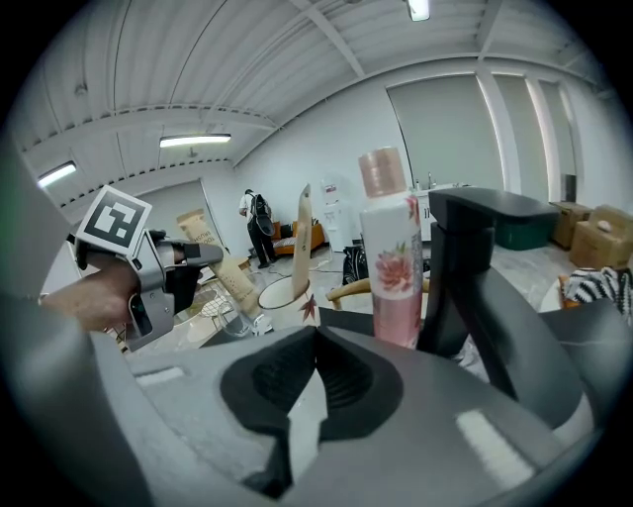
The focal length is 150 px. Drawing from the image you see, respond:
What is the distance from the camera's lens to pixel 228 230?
380.7cm

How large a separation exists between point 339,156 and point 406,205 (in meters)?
2.87

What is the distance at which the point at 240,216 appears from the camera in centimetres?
404.6

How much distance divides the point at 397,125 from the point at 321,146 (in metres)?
1.35

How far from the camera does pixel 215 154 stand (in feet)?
9.63

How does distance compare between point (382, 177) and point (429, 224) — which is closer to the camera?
point (382, 177)

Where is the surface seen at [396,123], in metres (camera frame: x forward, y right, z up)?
(1.715, 1.217, 2.027)

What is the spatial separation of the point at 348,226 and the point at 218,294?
2254 millimetres

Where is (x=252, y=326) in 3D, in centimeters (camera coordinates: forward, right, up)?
(25.4, -12.3, -13.7)

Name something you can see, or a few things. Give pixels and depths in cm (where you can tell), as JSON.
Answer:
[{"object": "black faucet", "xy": [481, 267]}, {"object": "cream cup", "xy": [284, 301]}, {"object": "clear glass", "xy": [223, 320]}, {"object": "pink-capped floral bottle", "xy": [397, 257], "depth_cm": 9.3}]

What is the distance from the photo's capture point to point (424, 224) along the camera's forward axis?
170.6 cm

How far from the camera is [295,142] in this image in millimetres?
2630

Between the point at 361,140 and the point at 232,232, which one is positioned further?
the point at 232,232

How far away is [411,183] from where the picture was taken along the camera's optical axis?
202.2 centimetres

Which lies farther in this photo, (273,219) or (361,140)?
(273,219)

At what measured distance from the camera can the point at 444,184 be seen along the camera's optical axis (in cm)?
177.5

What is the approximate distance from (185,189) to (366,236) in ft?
15.16

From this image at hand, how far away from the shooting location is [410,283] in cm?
9.9
